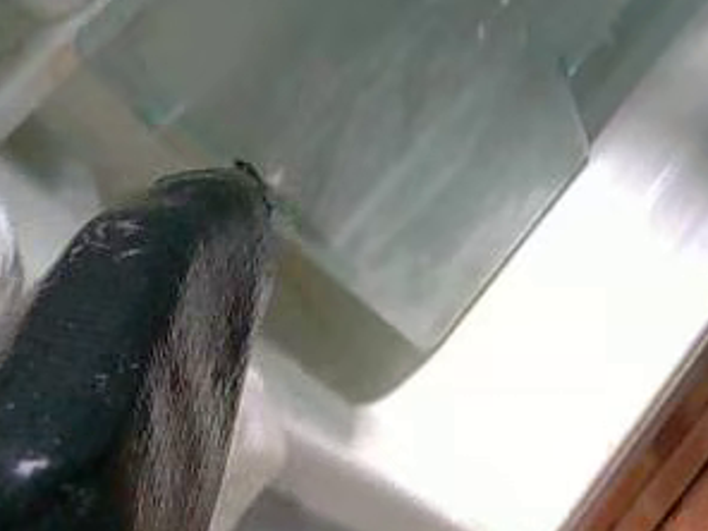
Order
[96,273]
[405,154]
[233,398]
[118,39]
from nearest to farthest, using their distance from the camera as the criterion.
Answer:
[96,273] < [233,398] < [118,39] < [405,154]

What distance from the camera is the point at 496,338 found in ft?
1.21

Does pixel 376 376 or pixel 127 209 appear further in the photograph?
pixel 376 376

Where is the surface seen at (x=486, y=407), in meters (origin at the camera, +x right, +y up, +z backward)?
(0.049, -0.052, -0.358)

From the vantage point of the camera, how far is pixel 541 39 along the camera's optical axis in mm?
340

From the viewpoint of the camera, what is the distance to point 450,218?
1.145 feet

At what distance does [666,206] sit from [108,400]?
0.33 meters

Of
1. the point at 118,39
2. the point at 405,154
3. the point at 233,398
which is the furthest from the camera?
the point at 405,154

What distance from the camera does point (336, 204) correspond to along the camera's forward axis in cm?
31.1

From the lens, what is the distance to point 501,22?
32.2 cm

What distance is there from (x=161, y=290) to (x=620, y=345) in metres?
0.30

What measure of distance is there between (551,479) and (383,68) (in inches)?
6.06

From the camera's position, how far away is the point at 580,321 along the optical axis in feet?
1.18

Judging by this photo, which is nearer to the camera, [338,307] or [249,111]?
[249,111]

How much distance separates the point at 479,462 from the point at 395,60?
146 millimetres

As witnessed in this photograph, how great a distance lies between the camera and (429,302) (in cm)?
36.2

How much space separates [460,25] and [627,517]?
25.8cm

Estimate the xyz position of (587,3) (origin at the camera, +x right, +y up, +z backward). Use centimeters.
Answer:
(8.7, 9.8, -34.8)

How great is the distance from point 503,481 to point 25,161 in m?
0.20

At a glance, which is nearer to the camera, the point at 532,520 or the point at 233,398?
the point at 233,398

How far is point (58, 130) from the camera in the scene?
230 millimetres

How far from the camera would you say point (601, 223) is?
37.0 cm

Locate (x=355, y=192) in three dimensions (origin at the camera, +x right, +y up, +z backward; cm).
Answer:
(0.1, 2.4, -31.4)
